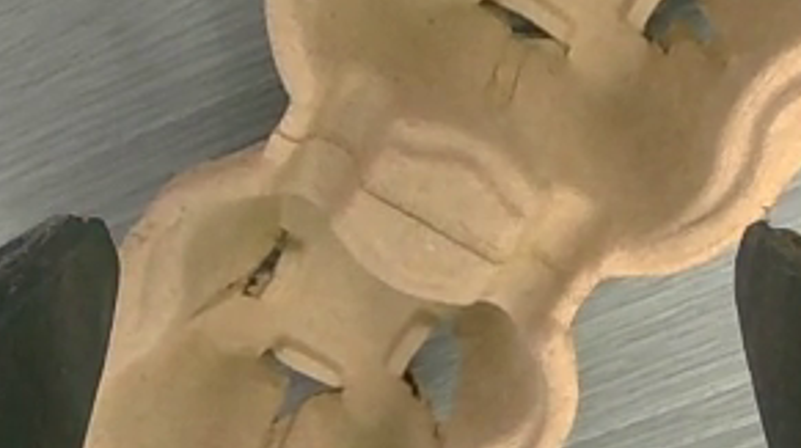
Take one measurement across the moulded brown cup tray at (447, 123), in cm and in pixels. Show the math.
True span ~ 9.1 cm
Endpoints: (267, 15), (685, 265)
Span in the image = sqrt((685 - 267)**2 + (265 - 15)**2) = 487 px
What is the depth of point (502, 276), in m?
0.220
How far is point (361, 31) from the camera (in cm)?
20.9
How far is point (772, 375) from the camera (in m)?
0.135
